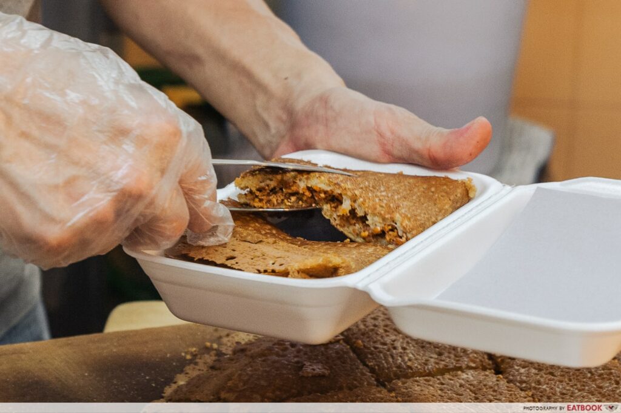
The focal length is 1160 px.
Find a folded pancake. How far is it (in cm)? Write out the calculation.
Pixel: (360, 200)
Edges: (235, 183), (464, 204)
Span in pixels = sqrt((464 - 235)^2 + (204 - 183)^2) = 230 px
True span ≈ 12.0 cm
Distance from the camera = focal length * true span / span in pixels = 1160 * 12.0 / 230 = 60.5 cm
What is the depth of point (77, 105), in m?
0.50
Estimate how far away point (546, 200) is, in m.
0.60
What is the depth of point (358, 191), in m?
0.60
